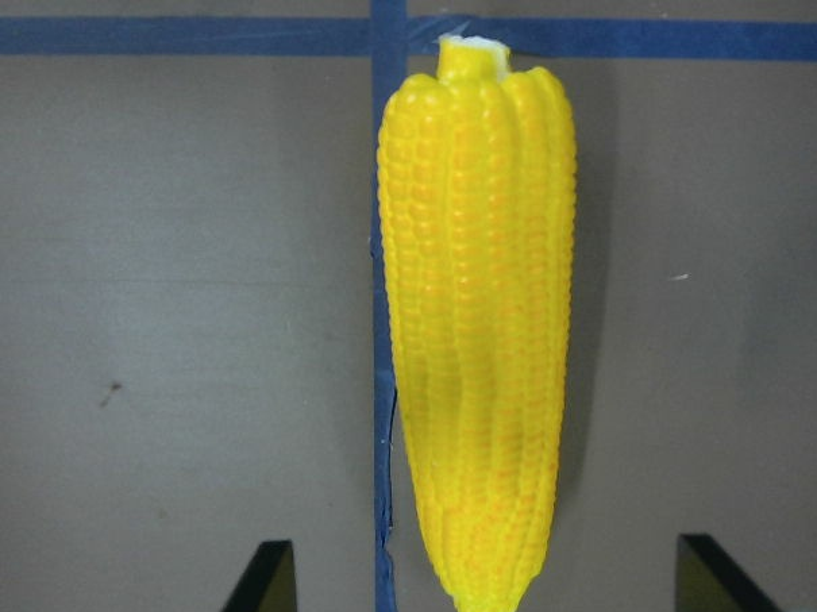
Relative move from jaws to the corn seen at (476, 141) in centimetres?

Left by 0 cm / up by 10 cm / back by 1 cm

